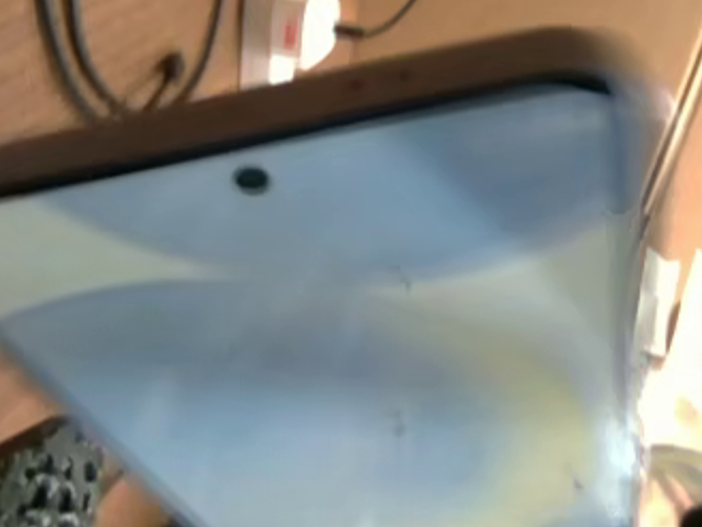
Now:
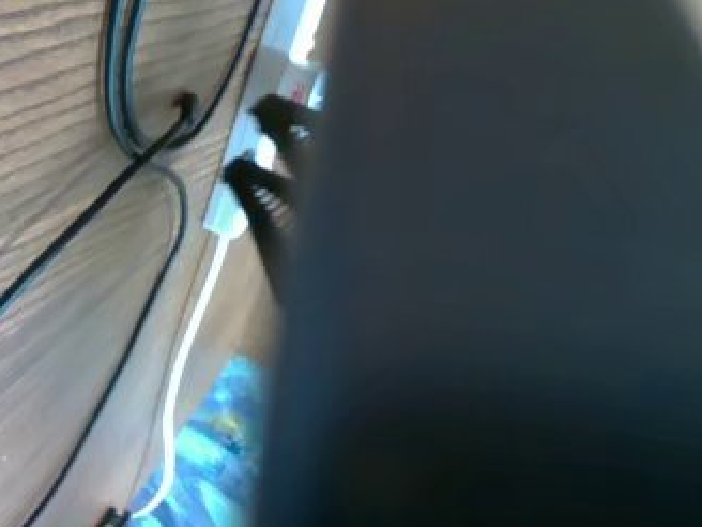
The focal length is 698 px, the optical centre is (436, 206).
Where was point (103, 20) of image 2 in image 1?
[41, 9]
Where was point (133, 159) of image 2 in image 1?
hidden
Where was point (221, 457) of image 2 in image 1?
hidden
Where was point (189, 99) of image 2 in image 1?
[175, 56]
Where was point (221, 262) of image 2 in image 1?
hidden
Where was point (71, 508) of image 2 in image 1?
hidden
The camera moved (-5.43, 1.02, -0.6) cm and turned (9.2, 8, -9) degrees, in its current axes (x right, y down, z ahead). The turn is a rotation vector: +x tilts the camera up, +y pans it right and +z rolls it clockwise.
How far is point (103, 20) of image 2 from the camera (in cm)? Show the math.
In image 1: (41, 9)
Lens distortion: small
Corrected for the turn = (41, 9) rotated by (-9.2, -8, 9) degrees = (-49, 44)
Disparity in x = -49 - 103 = -152 px
Pixels from centre = -49 - 436 = -485 px
Depth = (focal length * move right - pixels from centre * move ahead) / disparity = (698 * (-5.43) - (-485) * (-0.6)) / (-152) = (-3790.14 - 291) / (-152) = -4081.14 / (-152) = 26.8 cm
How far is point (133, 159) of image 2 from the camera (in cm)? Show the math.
In image 1: hidden, so can't triangulate
Estimated depth ≈ 34.5 cm
